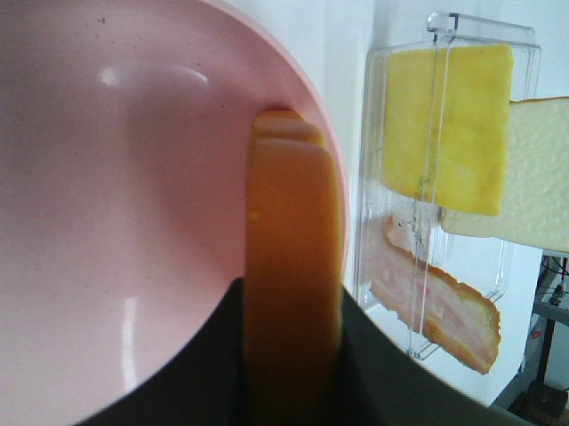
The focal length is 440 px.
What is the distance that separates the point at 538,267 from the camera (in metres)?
0.591

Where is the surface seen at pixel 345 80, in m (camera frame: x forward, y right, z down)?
(0.246, 0.035, -0.064)

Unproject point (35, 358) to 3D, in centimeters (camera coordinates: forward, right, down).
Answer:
(15.6, -8.7, 5.8)

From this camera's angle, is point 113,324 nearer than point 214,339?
No

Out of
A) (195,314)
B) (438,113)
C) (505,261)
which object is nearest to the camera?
(195,314)

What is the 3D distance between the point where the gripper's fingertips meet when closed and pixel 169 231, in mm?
79

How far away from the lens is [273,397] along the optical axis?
0.257 ft

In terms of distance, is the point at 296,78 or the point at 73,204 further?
the point at 296,78

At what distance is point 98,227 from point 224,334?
0.310 feet

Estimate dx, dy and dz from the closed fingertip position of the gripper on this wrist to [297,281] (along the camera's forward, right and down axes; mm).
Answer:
(-41, 3, -16)

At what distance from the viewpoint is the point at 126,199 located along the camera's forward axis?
0.167 meters

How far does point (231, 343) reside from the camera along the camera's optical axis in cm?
8.4

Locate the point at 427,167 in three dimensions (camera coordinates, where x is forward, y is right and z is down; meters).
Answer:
(0.236, 0.077, -0.014)

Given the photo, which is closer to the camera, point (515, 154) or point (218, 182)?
point (218, 182)

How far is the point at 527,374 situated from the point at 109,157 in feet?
12.142

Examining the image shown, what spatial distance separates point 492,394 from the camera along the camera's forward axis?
565 millimetres

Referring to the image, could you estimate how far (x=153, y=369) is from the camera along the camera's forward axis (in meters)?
0.191

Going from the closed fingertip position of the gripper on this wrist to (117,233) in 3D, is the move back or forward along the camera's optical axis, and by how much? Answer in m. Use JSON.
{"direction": "forward", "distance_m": 0.047}

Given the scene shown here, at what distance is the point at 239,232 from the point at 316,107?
6.8cm

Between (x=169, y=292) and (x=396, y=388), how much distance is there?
0.138 meters

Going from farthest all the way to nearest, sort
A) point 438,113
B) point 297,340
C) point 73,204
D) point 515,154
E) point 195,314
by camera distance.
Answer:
point 515,154 → point 438,113 → point 195,314 → point 73,204 → point 297,340

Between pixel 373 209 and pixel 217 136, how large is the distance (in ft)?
0.448

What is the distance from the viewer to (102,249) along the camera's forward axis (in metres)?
0.165

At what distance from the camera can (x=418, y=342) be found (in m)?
0.266

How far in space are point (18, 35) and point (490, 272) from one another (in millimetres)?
345

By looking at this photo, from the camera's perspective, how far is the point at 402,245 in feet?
0.854

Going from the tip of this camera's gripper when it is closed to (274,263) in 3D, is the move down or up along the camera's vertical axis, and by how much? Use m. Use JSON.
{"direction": "up", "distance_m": 0.019}
